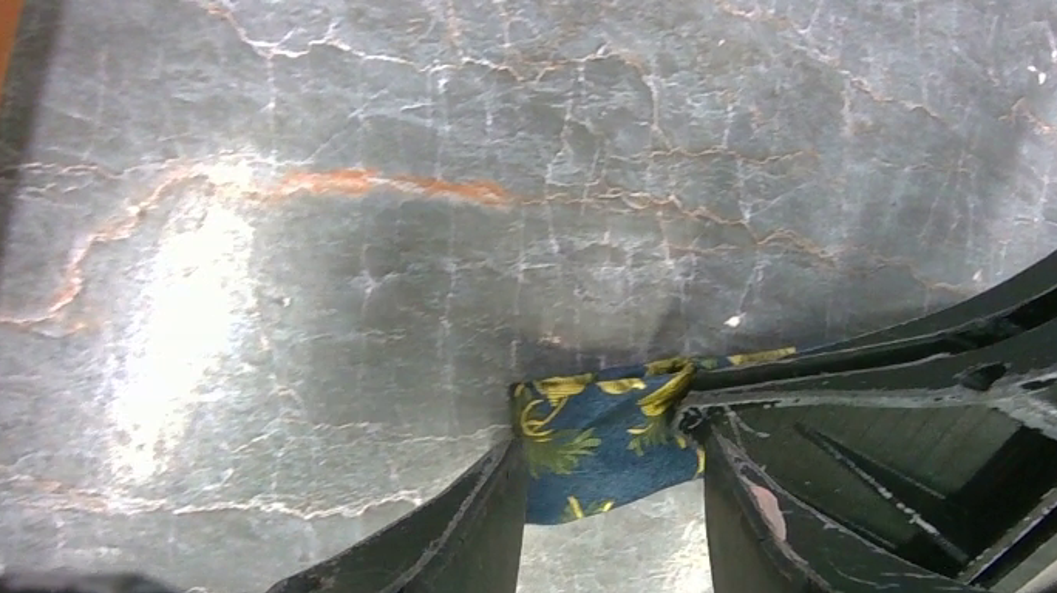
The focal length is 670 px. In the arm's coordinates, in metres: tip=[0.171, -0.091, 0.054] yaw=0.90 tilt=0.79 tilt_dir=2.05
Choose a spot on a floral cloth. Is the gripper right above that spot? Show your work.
Floral cloth: at (608, 451)
Going straight down, the gripper lands at: (578, 431)
Error right in the image: about 0.009 m
Error up in the image: about -0.006 m
Image right, in the arm's axes = (cos(yaw), sin(yaw)) = (cos(0.90), sin(0.90)) = (0.622, 0.783)
Image up, in the arm's axes = (-sin(yaw), cos(yaw)) = (-0.783, 0.622)
Move = error right * image right + error up * image up = 0.009 * (0.622, 0.783) + (-0.006) * (-0.783, 0.622) = (0.010, 0.003) m
New position = tip + move = (0.171, -0.091) + (0.010, 0.003) = (0.181, -0.088) m
Distance to move = sqrt(0.010^2 + 0.003^2) = 0.010 m
Lined up (within 0.02 m)? 0.010 < 0.02, so yes
